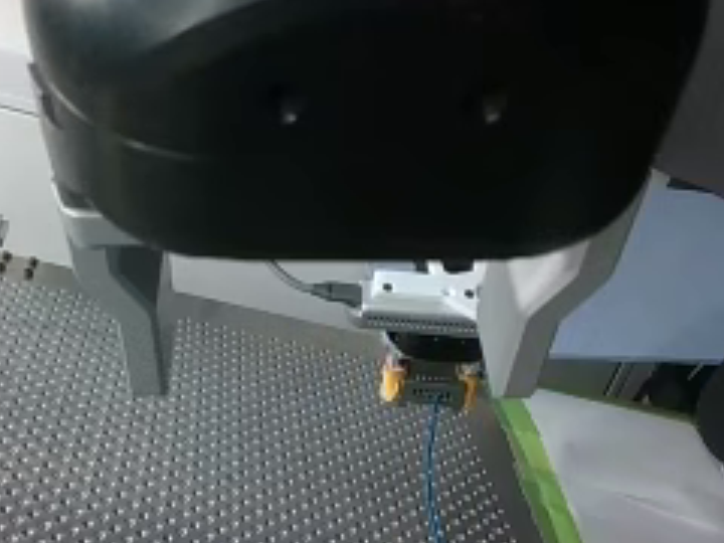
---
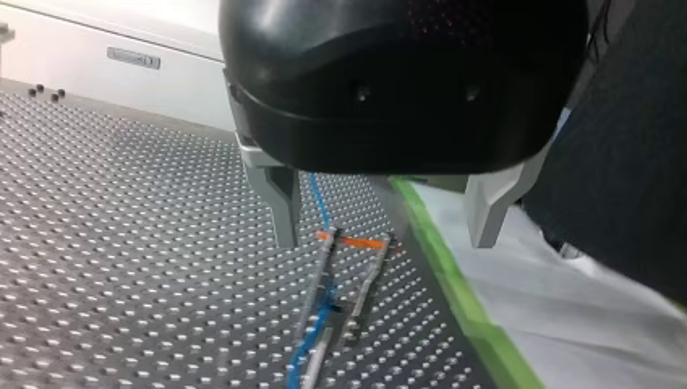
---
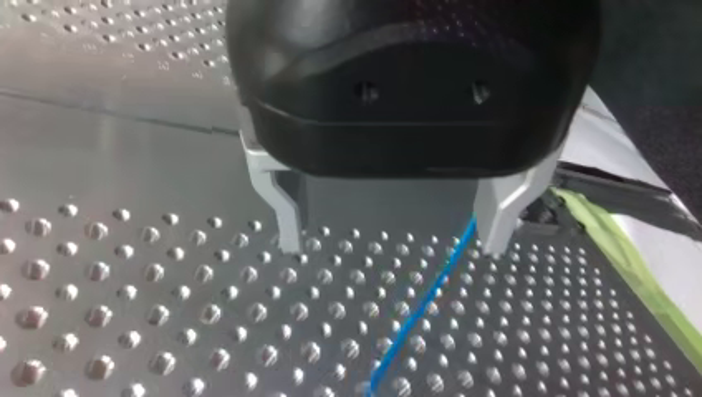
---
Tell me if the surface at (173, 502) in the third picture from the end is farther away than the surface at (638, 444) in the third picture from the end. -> no
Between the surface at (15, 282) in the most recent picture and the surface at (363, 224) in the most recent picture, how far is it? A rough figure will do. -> 17 cm
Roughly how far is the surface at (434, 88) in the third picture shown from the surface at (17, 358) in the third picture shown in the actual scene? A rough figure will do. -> 16 cm
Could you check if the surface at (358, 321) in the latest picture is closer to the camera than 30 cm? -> yes
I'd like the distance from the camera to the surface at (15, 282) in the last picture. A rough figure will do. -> 17 cm
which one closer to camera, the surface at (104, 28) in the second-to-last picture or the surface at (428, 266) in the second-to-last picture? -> the surface at (428, 266) in the second-to-last picture
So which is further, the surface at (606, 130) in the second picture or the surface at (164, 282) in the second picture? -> the surface at (606, 130) in the second picture
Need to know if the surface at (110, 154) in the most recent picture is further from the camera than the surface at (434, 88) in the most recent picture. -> yes
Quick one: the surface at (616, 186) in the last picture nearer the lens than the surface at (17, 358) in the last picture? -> no
